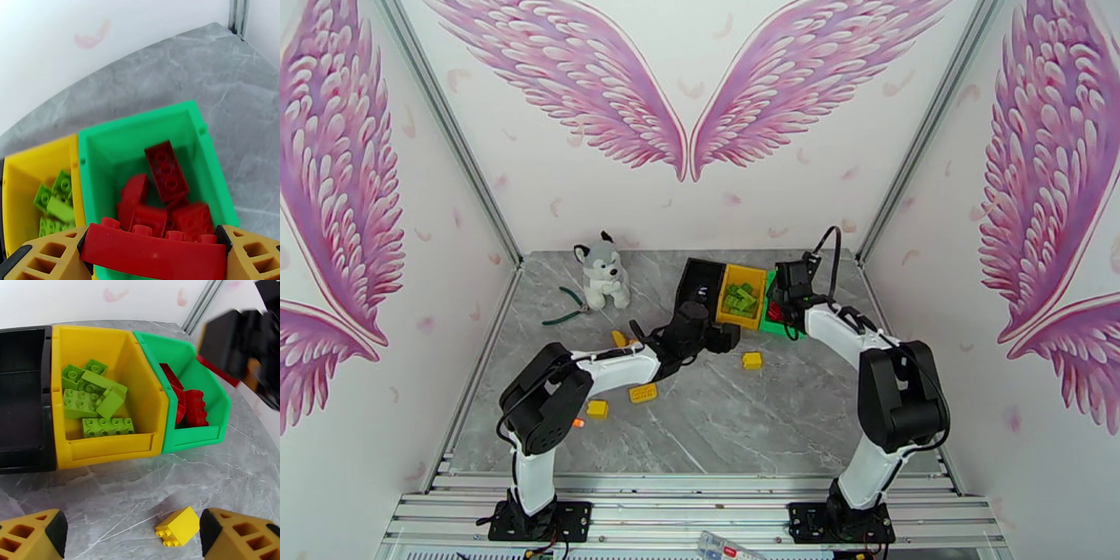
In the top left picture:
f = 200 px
Question: Tell me the distance from the camera to the green container at pixel 138,122. Reply in plain English.
Answer: It's about 18.1 cm away.

Question: Between the surface at 75,128 and the surface at 129,264, which is nearer the lens? Reply in plain English.
Answer: That would be the surface at 129,264.

Question: Could you estimate how far the long red lego at pixel 147,259 is from the camera? Reply in plain English.
Answer: 6.3 cm from the camera.

Question: How far into the scene is the surface at 87,260, counting from the camera? Reply in plain English.
Answer: Approximately 6.3 cm.

Question: Which is farther out, the surface at 276,91 or the surface at 270,48? Reply in plain English.
Answer: I'd go with the surface at 270,48.

Question: The surface at 231,63 is how far from the camera? Reply in plain English.
Answer: It's about 28.4 cm away.

